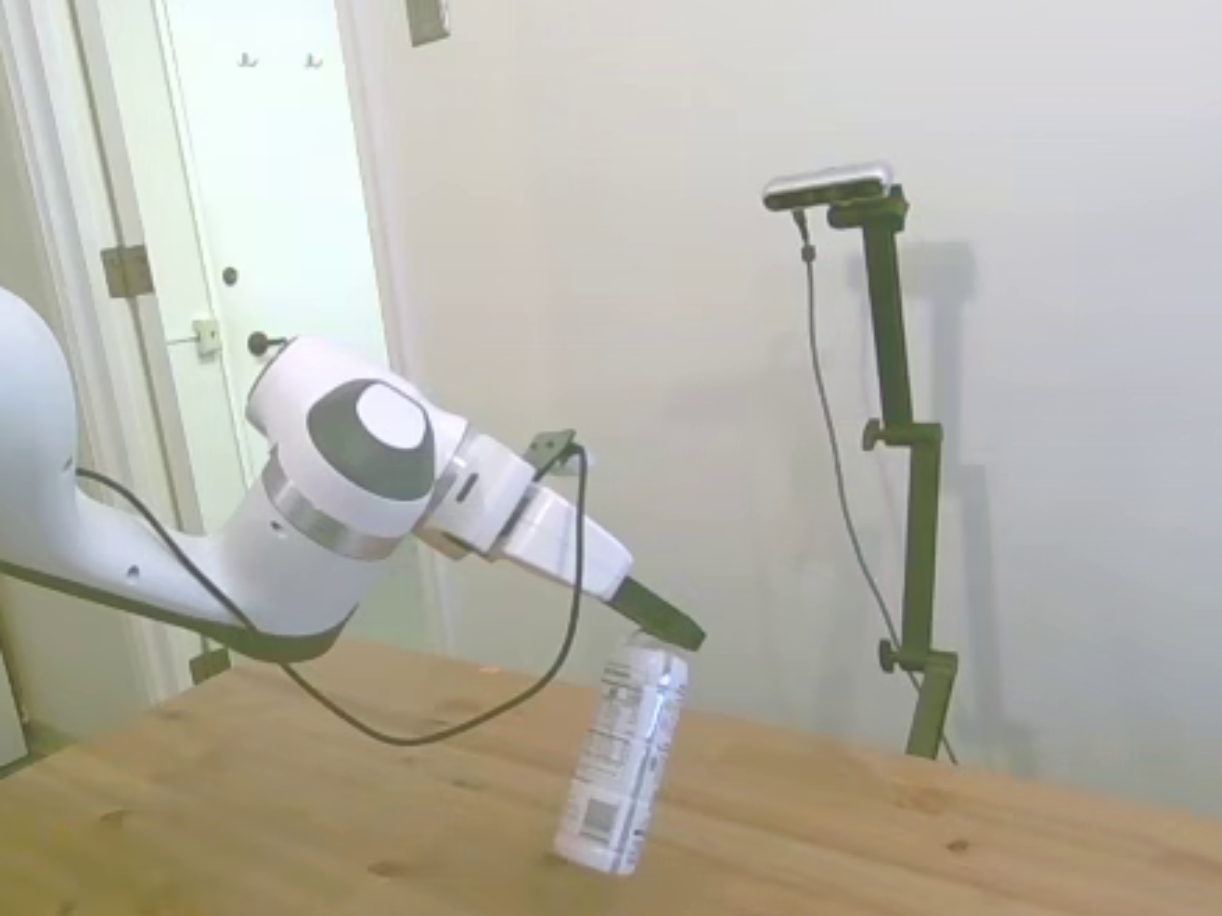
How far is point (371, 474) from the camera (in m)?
0.62
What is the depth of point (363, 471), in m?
0.62
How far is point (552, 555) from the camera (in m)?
0.68
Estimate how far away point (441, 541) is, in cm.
73.3
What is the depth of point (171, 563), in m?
0.63
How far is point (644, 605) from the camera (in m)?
0.76
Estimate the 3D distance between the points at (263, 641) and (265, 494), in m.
0.09
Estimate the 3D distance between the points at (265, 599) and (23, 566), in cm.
14.2
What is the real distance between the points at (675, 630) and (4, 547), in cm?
44.2
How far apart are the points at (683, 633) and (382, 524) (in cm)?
25.6
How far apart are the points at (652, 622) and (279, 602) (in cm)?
26.5
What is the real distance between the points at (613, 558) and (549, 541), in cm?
4.1
